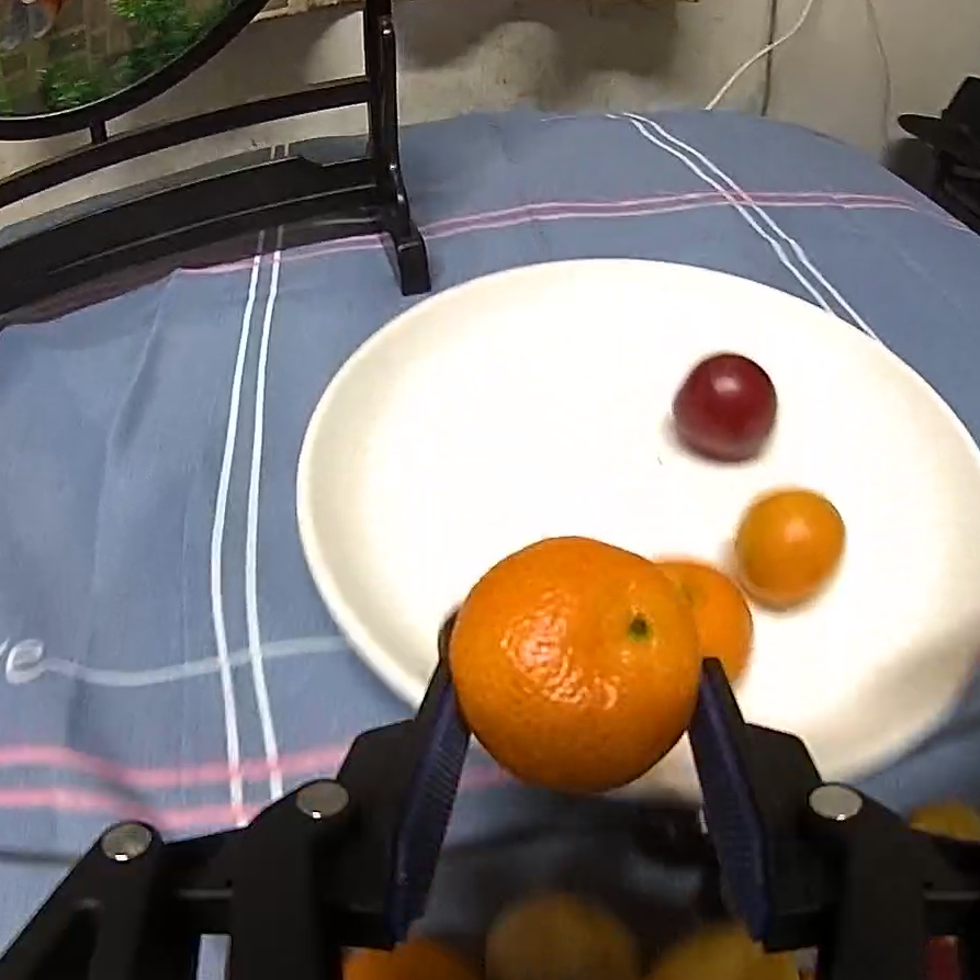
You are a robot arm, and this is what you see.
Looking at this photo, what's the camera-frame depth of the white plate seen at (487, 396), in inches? Around 10.8 inches.
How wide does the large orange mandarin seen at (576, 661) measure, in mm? It's about 40 millimeters across.
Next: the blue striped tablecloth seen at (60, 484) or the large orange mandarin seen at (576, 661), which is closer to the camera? Pretty sure it's the large orange mandarin.
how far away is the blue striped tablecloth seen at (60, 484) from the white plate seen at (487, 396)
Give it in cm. Somewhere around 19.9 centimeters.
